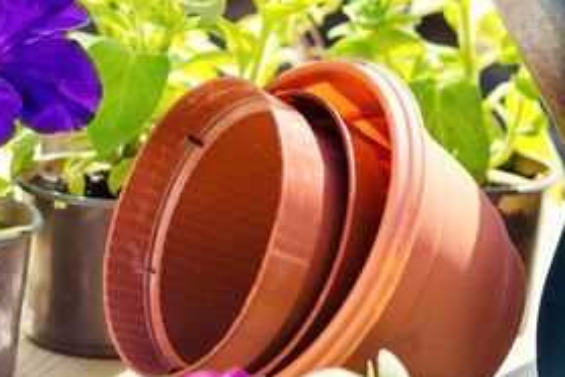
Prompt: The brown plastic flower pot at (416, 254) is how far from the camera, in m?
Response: 1.140 m.

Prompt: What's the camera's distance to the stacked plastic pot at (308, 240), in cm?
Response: Somewhere near 113.6 cm.

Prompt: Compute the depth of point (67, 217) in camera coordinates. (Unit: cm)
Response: Roughly 127.4 cm from the viewpoint.

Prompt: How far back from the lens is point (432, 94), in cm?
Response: Around 132.6 cm.

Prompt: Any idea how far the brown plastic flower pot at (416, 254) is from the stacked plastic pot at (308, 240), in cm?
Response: Just about 4.1 cm.

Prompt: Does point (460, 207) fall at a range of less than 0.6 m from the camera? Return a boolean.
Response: False

